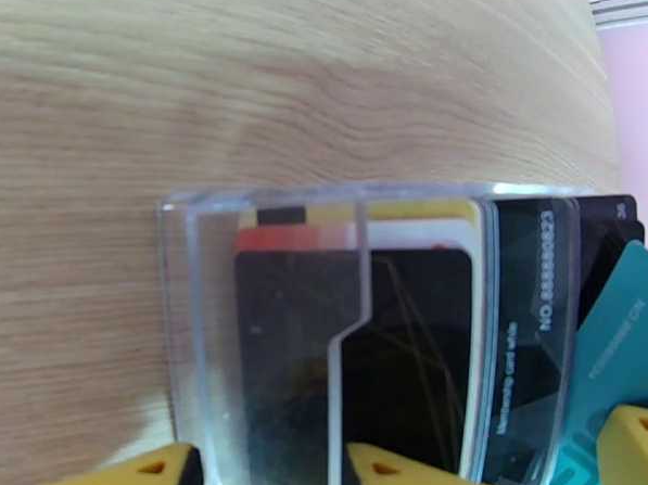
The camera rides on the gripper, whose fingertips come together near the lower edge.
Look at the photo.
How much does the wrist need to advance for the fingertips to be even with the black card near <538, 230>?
0.019 m

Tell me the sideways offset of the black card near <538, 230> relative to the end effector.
Right by 0.059 m

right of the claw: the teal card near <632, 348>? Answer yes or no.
Yes

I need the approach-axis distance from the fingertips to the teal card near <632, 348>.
0.006 m

